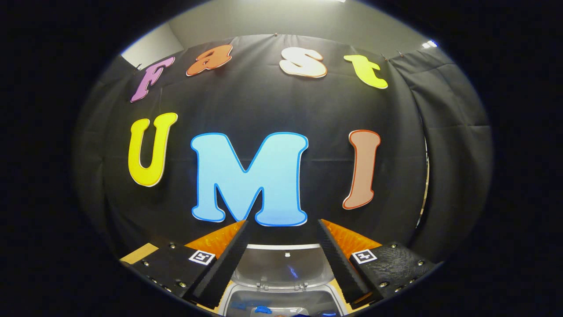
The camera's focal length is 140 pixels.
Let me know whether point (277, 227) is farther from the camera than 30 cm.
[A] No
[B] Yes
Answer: B
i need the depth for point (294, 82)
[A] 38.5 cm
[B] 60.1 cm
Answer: A
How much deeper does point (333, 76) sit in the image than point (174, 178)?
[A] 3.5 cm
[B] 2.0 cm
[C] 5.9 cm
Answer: C
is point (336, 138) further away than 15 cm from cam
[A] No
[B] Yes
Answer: B
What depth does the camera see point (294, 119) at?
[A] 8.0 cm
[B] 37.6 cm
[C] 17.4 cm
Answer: B
